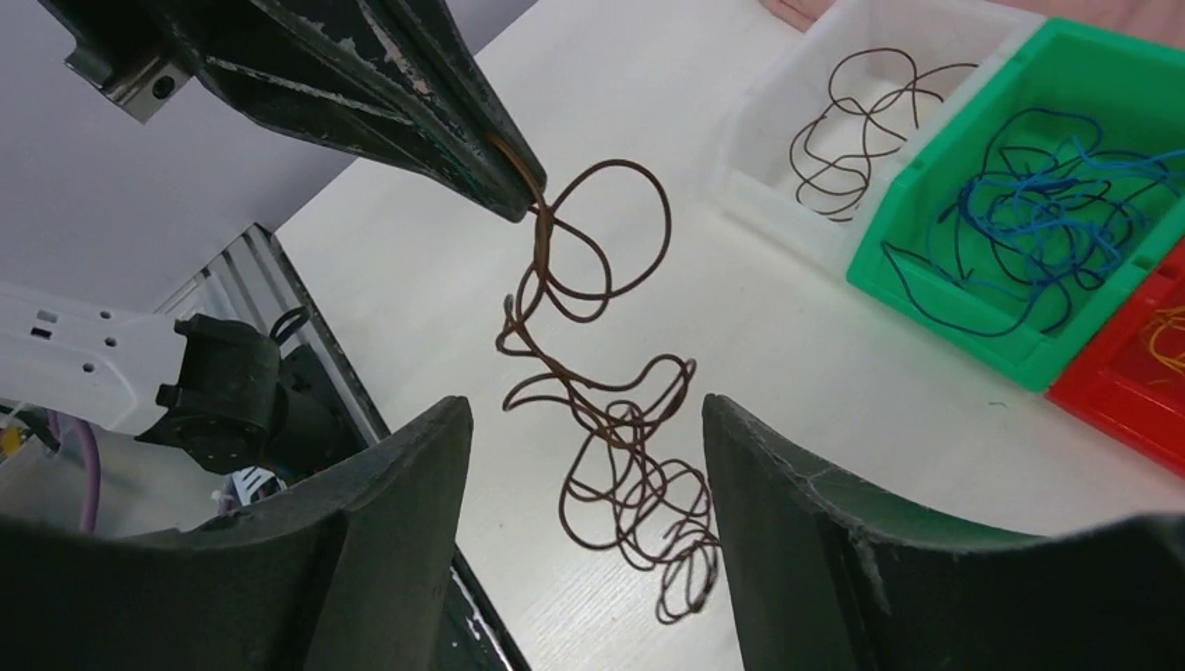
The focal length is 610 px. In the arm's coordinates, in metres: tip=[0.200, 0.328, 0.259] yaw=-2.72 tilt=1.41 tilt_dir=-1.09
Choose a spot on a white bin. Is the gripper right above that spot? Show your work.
White bin: pixel (948, 31)
Where the gripper would land: (733, 559)
Gap right in the picture: about 0.184 m
Gap up in the picture: about 0.304 m
Picture right, in the arm's axes = (cos(yaw), sin(yaw)) = (cos(-2.72), sin(-2.72)) = (-0.912, -0.409)
Picture up, in the arm's axes = (-sin(yaw), cos(yaw)) = (0.409, -0.912)
Move = gap right * picture right + gap up * picture up = 0.184 * (-0.912, -0.409) + 0.304 * (0.409, -0.912) = (-0.043, -0.353) m
Target = tip + move = (0.200, 0.328) + (-0.043, -0.353) = (0.157, -0.025) m
Length of the move = sqrt((-0.043)^2 + (-0.353)^2) = 0.356 m
Lined up (within 0.02 m)? 0.356 >= 0.02, so no
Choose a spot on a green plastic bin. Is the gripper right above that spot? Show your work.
Green plastic bin: pixel (1087, 70)
Where the gripper would land: (733, 559)
Gap right in the picture: about 0.240 m
Gap up in the picture: about 0.243 m
Picture right, in the arm's axes = (cos(yaw), sin(yaw)) = (cos(-2.72), sin(-2.72)) = (-0.912, -0.409)
Picture up, in the arm's axes = (-sin(yaw), cos(yaw)) = (0.409, -0.912)
Move = gap right * picture right + gap up * picture up = 0.240 * (-0.912, -0.409) + 0.243 * (0.409, -0.912) = (-0.119, -0.320) m
Target = tip + move = (0.200, 0.328) + (-0.119, -0.320) = (0.081, 0.008) m
Length of the move = sqrt((-0.119)^2 + (-0.320)^2) = 0.341 m
Lined up (within 0.02 m)? 0.341 >= 0.02, so no
